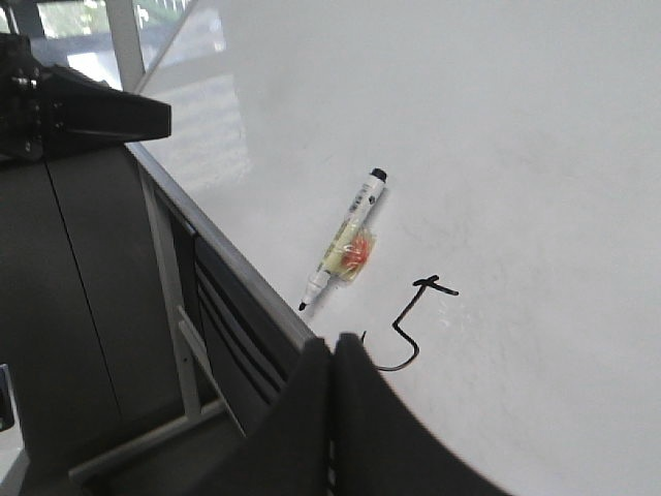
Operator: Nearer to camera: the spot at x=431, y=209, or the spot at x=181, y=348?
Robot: spot at x=431, y=209
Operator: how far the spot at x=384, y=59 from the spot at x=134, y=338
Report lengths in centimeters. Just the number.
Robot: 88
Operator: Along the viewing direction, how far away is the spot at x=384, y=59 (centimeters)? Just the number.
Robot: 47
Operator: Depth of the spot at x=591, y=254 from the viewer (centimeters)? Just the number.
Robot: 30
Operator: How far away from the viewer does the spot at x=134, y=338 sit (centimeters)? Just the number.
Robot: 111
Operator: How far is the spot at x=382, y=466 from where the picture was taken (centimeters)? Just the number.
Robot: 7
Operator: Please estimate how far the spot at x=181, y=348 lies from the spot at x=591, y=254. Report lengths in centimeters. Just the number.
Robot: 102
